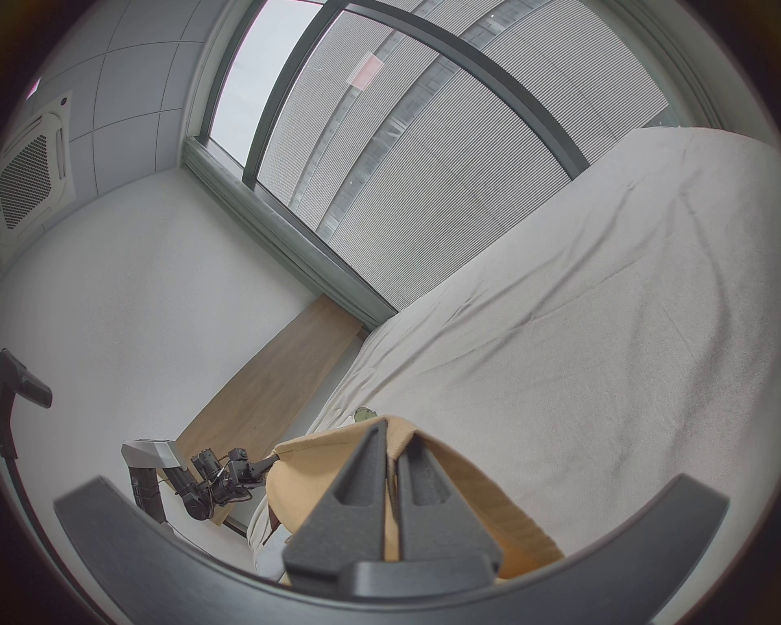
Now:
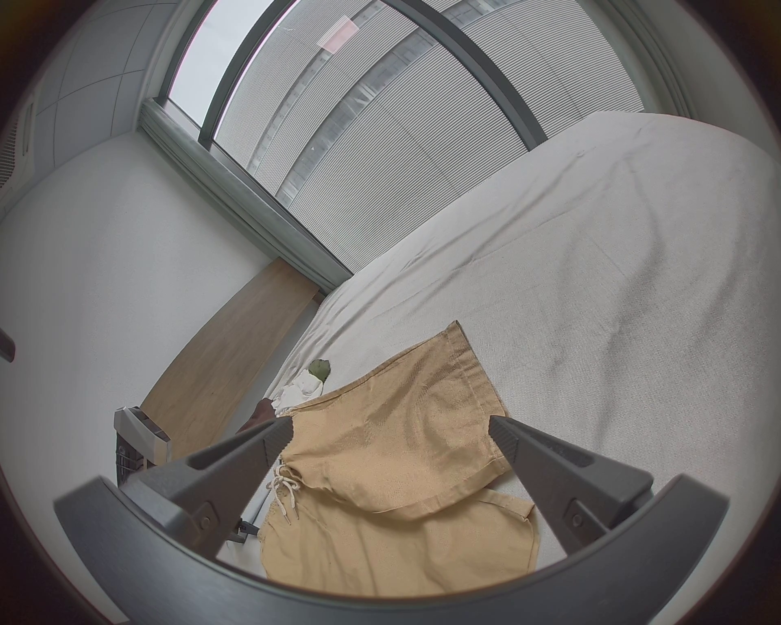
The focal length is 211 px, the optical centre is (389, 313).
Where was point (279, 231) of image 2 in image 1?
[324, 270]
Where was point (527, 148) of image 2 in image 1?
[570, 176]
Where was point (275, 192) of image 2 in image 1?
[316, 225]
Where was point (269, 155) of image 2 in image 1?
[310, 191]
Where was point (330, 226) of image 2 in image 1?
[373, 264]
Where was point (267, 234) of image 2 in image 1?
[312, 272]
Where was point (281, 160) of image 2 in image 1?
[323, 200]
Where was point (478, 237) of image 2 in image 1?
[535, 289]
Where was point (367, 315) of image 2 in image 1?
[416, 367]
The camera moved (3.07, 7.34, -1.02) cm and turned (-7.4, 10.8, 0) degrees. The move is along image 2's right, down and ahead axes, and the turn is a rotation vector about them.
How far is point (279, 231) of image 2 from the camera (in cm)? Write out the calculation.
Same point in image 1: (324, 270)
Lens distortion: too large to triangulate
Estimated depth ≈ 122.7 cm
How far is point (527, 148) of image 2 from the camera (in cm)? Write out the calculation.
Same point in image 1: (570, 176)
Lens distortion: too large to triangulate
Estimated depth ≈ 75.2 cm
